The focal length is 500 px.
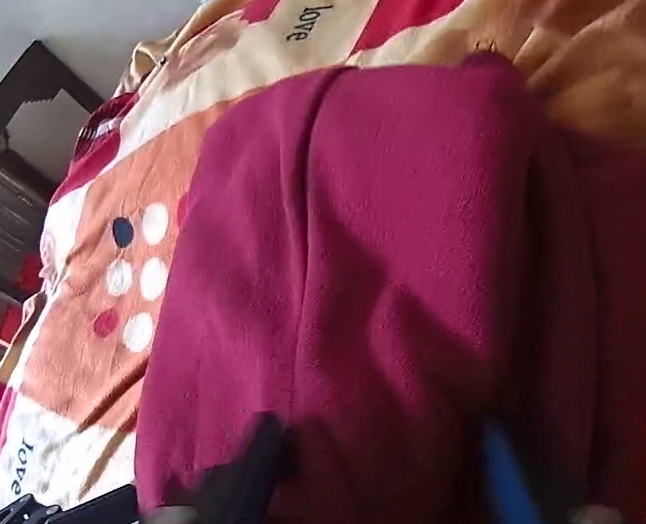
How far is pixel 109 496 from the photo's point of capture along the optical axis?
19.8cm

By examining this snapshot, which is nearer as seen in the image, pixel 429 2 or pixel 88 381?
pixel 429 2

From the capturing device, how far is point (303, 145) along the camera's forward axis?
16.8 centimetres

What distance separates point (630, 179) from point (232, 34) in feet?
1.185

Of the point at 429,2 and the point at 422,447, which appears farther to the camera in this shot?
the point at 429,2

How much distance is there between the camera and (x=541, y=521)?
0.224 feet

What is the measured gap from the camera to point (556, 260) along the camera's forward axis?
4.89 inches

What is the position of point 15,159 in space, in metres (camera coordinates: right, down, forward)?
(-1.576, -0.538, 2.138)

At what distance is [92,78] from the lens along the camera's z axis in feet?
5.486

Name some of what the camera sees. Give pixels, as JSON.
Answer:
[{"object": "dark side table", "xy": [6, 135]}]

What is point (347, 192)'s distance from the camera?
0.475 feet

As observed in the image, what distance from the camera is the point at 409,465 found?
103 mm

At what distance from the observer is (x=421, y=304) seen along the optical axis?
119 millimetres

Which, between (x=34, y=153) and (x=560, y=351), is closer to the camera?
(x=560, y=351)

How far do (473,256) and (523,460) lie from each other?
5.0 cm

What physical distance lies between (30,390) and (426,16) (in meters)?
0.449

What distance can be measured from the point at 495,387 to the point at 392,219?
0.052 metres

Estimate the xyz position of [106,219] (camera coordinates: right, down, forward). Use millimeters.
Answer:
(-191, -40, 406)
